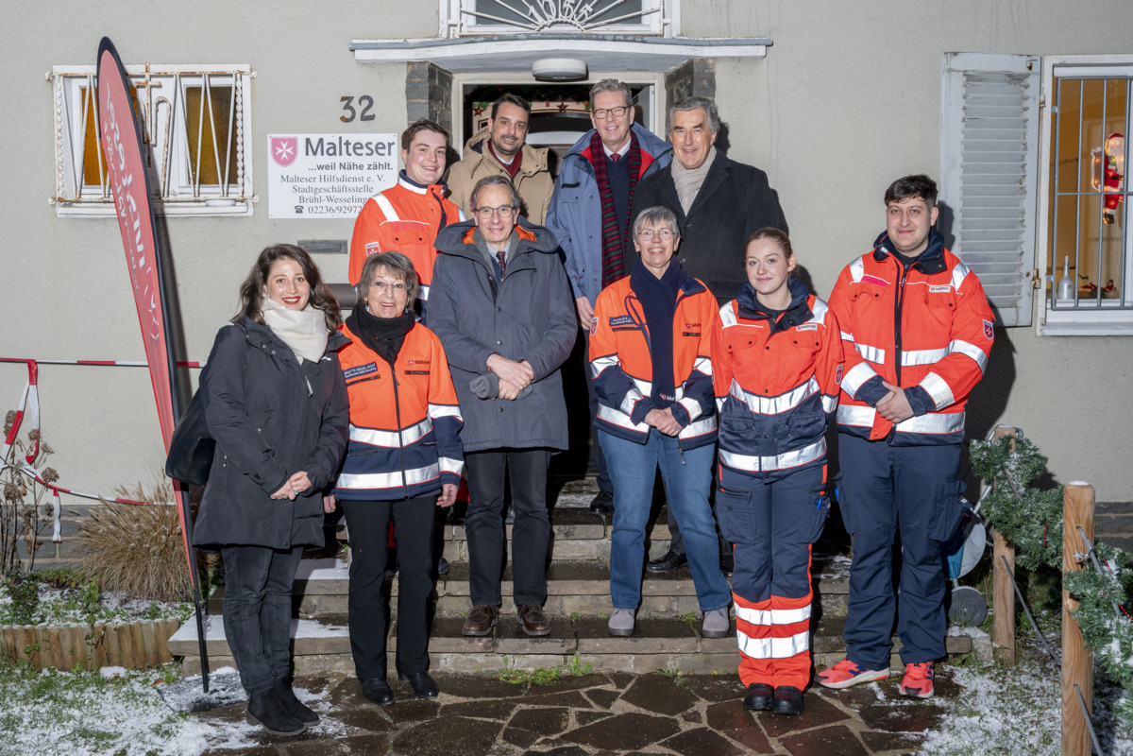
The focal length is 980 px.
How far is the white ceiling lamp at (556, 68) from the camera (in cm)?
621.9
